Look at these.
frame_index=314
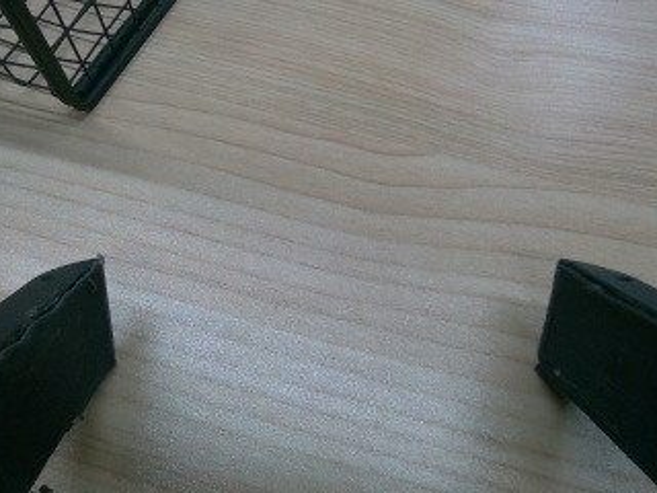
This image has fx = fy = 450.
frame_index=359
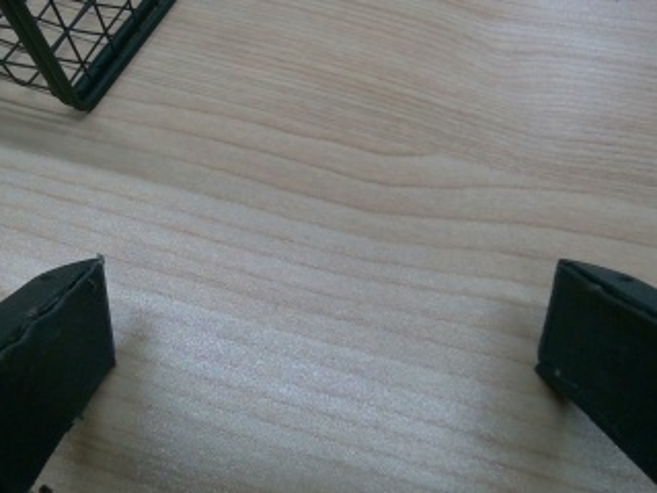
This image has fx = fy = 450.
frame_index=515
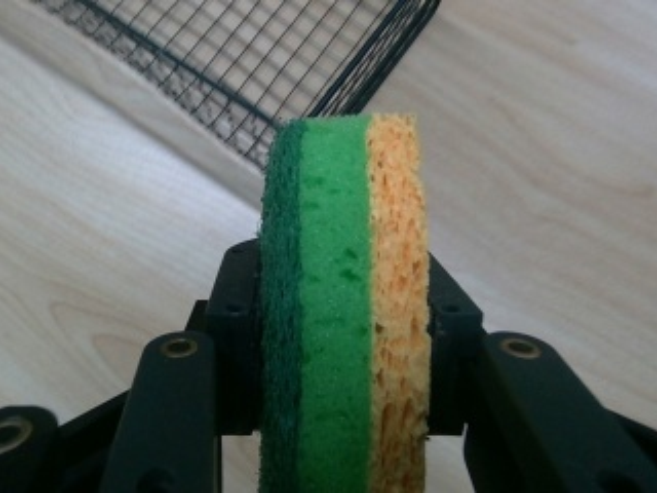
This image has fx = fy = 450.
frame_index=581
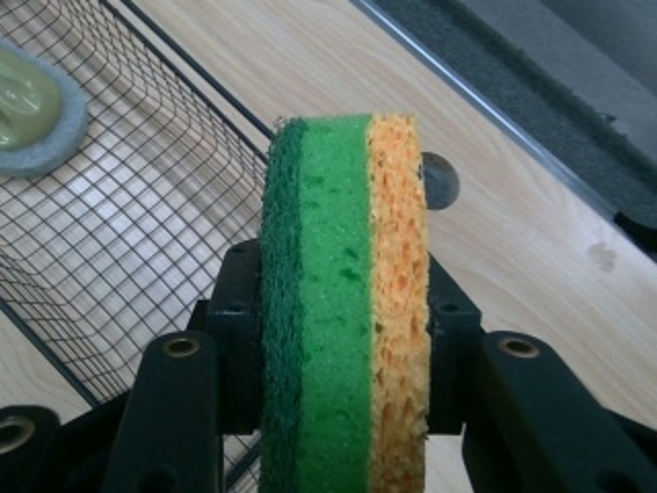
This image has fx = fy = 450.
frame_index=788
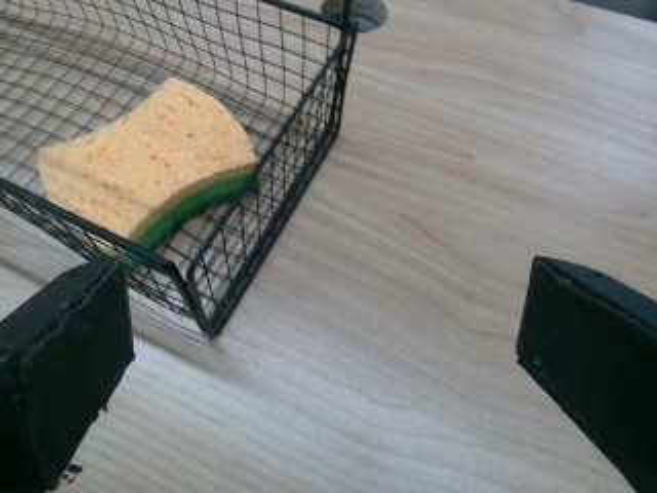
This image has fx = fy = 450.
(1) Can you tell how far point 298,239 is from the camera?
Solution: 23.5 cm
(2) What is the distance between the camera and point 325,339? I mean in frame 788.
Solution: 21.1 cm
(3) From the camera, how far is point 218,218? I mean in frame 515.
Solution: 23.3 cm
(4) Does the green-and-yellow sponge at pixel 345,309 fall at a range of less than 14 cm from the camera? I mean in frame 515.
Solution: Yes
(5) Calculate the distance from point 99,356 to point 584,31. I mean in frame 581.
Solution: 156.4 cm
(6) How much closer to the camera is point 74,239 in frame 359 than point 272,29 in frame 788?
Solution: 20.6 cm
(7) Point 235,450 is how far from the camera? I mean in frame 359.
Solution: 8.7 cm
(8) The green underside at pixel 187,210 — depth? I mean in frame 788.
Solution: 21.9 cm
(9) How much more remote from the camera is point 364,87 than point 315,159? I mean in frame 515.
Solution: 17.5 cm
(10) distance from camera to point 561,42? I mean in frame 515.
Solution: 26.8 cm
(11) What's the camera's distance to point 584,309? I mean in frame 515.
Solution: 23.8 cm
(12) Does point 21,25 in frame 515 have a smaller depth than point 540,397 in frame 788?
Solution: No
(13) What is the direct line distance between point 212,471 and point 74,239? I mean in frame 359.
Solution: 6.4 cm
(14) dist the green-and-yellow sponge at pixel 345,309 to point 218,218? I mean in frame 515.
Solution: 17.8 cm
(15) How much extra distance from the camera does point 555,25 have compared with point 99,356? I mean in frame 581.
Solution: 107.7 cm
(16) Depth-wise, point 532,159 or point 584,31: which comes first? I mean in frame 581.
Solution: Point 532,159
